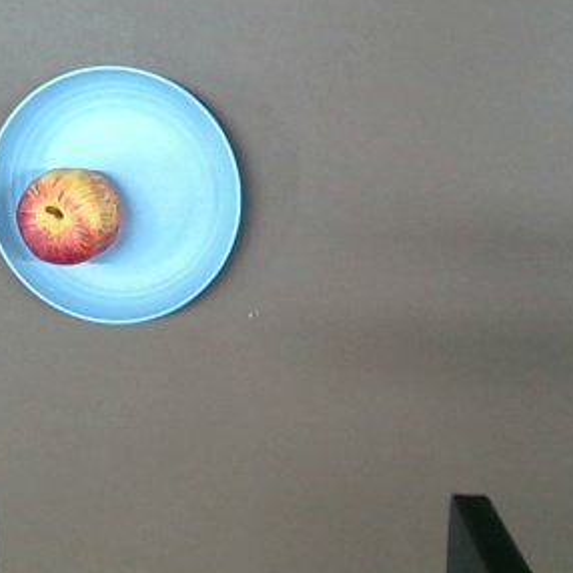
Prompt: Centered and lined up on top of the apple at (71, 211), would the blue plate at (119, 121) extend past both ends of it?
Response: Yes

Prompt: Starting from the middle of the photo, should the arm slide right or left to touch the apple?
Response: Left

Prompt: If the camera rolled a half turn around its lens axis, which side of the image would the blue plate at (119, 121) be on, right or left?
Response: Right

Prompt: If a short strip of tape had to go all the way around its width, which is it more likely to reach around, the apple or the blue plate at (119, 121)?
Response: The apple

